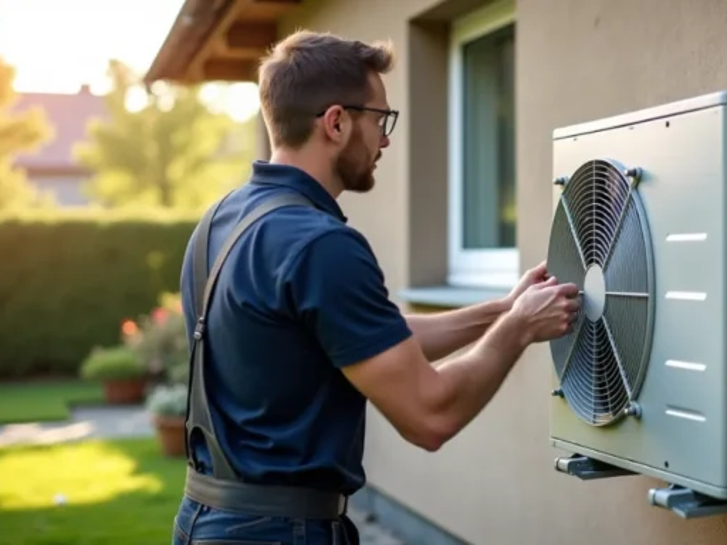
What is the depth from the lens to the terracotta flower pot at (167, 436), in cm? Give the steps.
Opposite edges: (169, 415), (169, 456)
Real size across the line of sight: about 33.4 cm
Size in pixels = 456 - 415 = 41 px
Focal length: about 1140 px
Depth = focal length * real size / size in pixels = 1140 * 33.4 / 41 = 928.7 cm
